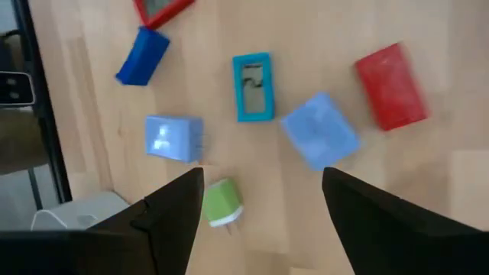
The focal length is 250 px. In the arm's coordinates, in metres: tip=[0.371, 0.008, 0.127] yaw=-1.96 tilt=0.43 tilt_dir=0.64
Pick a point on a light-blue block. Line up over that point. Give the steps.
Light-blue block: at (318, 131)
Going straight down, the gripper lands at: (303, 139)
Gap right in the picture ≈ 0.012 m
Gap up in the picture ≈ 0.008 m
Picture right, in the arm's axes = (cos(yaw), sin(yaw)) = (cos(-1.96), sin(-1.96)) = (-0.379, -0.925)
Picture up, in the arm's axes = (-sin(yaw), cos(yaw)) = (0.925, -0.379)
Move = gap right × picture right + gap up × picture up = 0.012 × (-0.379, -0.925) + 0.008 × (0.925, -0.379) = (0.003, -0.014) m
Goal = tip + move = (0.371, 0.008) + (0.003, -0.014) = (0.374, -0.006) m
Length of the move = √(0.003² + (-0.014)²) = 0.014 m
Lined up already (within 0.02 m)? 0.014 < 0.02, so yes
